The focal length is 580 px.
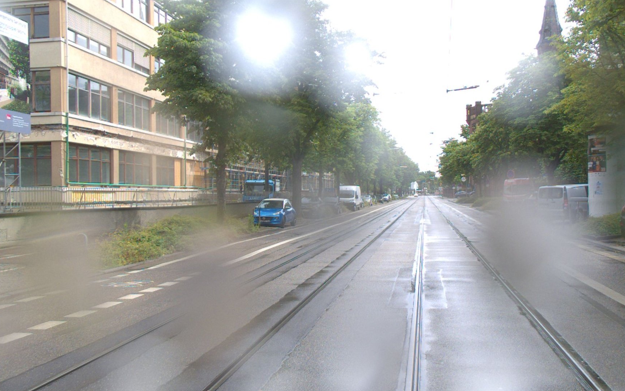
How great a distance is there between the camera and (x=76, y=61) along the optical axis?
36.3 metres

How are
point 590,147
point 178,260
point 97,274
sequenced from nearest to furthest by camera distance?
point 97,274 → point 178,260 → point 590,147

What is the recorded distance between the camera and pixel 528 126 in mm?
38128

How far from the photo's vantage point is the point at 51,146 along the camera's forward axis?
35297mm

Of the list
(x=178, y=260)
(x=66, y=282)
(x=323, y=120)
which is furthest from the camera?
(x=323, y=120)

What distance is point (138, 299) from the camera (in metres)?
9.39

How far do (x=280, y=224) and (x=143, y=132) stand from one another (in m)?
19.3

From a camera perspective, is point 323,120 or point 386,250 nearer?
point 386,250

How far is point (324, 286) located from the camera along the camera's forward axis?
33.0 feet

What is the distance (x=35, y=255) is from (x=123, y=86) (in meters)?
27.8

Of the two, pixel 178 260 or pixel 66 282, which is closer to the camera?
pixel 66 282

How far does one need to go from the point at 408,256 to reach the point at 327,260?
208 centimetres

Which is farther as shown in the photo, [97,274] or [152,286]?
[97,274]

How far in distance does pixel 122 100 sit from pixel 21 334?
130ft

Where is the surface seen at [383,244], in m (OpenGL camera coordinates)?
(2.16, -1.42, -17.70)

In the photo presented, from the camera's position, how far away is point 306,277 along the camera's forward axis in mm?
10938

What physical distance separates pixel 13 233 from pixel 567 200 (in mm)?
23450

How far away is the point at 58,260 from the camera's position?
45.7 feet

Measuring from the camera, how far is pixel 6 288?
1087cm

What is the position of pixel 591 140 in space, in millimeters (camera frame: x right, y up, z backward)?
(12586, 2355, -26214)

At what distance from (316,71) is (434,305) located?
28017 millimetres

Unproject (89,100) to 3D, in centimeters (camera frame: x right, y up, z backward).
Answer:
(-1691, 687, -4451)

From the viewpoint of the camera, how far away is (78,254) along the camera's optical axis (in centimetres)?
1409
